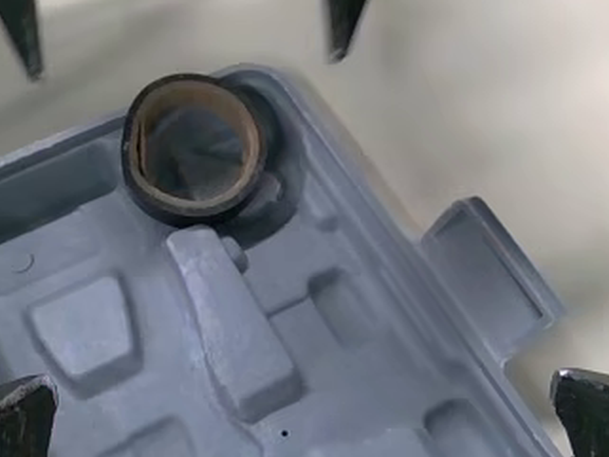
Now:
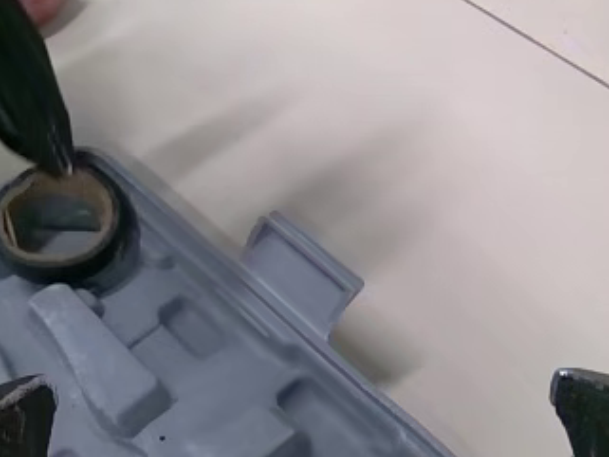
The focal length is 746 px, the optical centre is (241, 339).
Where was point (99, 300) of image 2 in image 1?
[244, 252]
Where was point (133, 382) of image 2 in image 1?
[266, 362]
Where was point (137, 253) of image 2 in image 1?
[297, 204]
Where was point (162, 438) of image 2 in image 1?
[284, 434]
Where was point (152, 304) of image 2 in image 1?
[303, 270]
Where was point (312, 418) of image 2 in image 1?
[459, 447]
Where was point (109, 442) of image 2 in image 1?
[223, 421]
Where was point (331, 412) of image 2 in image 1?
[483, 448]
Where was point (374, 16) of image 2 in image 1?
out of view
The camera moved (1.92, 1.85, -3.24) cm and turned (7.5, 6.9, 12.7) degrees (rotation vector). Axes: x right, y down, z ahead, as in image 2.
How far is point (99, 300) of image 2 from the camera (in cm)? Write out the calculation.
In image 1: (244, 252)
Lens distortion: small
With the camera's turn undone = (244, 252) rotated by (-7.5, -6.9, -12.7) degrees = (146, 360)
Parallax in y = 360 − 300 = 60 px
Pixels from centre = 360 − 339 = 21 px
Depth = (focal length × move down − pixels from centre × move ahead) ÷ parallax = (746 × 1.85 − 21 × (-3.24)) ÷ 60 = (1380.1 − (-68.04)) ÷ 60 = 1448.14 ÷ 60 = 24.1 cm
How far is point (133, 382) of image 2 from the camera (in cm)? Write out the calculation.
In image 1: (266, 362)
Lens distortion: small
With the camera's turn undone = (266, 362) rotated by (-7.5, -6.9, -12.7) degrees = (192, 464)
Parallax in y = 464 − 382 = 82 px
Pixels from centre = 464 − 339 = 125 px
Depth = (focal length × move down − pixels from centre × move ahead) ÷ parallax = (746 × 1.85 − 125 × (-3.24)) ÷ 82 = (1380.1 − (-405)) ÷ 82 = 1785.1 ÷ 82 = 21.8 cm
